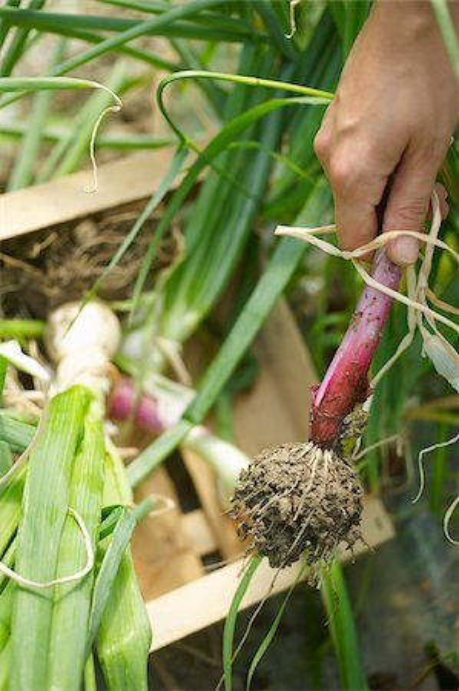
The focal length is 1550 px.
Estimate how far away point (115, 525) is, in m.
0.900
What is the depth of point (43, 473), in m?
0.899
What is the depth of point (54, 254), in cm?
116.0
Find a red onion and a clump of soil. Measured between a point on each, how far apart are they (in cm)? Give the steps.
Red onion: at (353, 357), depth ≈ 88.1 cm
Clump of soil: at (298, 504), depth ≈ 87.4 cm
Gap in the image plane ≈ 8.9 cm
Depth gap = 88.1 - 87.4 = 0.7 cm
Straight-line distance = sqrt(gap in the image plane^2 + depth gap^2) = sqrt(8.9^2 + 0.7^2) = 8.9 cm
